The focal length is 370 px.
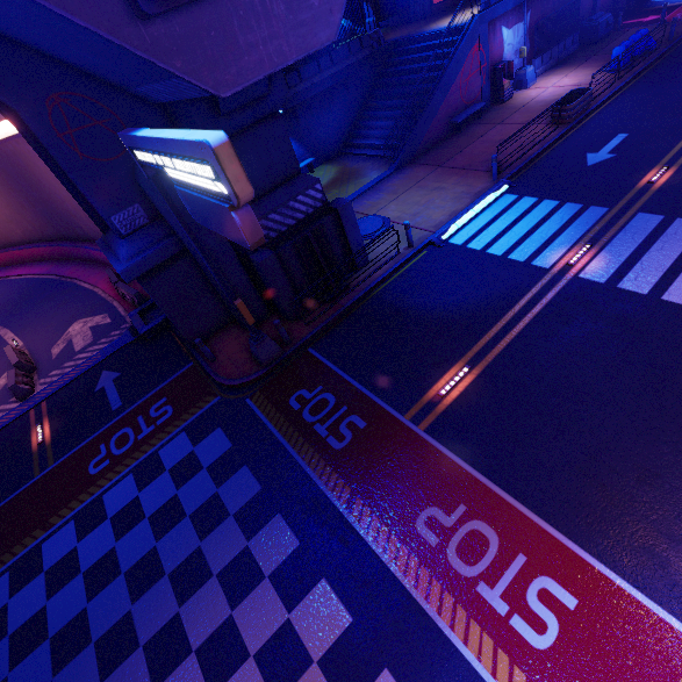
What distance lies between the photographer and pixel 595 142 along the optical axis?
53.4 ft

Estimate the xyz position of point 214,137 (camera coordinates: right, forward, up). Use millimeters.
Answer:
(-1501, 4380, 2413)

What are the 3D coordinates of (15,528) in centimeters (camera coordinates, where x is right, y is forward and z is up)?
(-961, 1107, -552)

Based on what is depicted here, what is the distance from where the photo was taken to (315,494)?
29.3 feet

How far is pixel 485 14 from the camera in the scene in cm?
1961

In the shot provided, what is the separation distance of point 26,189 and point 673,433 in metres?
32.9

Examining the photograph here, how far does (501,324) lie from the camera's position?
10777 millimetres

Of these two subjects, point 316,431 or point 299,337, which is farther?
point 299,337

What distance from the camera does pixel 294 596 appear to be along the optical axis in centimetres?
755

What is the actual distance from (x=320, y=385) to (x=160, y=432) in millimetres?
5431

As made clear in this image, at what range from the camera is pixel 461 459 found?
8.43 meters

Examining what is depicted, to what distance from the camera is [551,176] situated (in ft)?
50.8

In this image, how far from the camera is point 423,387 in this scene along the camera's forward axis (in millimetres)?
10090

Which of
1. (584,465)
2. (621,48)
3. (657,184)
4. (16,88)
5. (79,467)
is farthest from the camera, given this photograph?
(621,48)

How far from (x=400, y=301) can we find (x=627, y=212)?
8.20 meters

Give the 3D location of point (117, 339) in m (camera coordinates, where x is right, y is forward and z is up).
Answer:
(-10.11, 16.86, 0.07)

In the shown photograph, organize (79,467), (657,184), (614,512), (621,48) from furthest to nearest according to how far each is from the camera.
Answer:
(621,48) > (657,184) > (79,467) > (614,512)

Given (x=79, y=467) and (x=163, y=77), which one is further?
(x=79, y=467)

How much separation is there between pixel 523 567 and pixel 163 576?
776 centimetres

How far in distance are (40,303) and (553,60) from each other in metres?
36.4

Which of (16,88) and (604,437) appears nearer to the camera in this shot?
(604,437)

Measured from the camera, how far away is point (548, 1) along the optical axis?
22.6 meters

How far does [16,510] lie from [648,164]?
2482cm
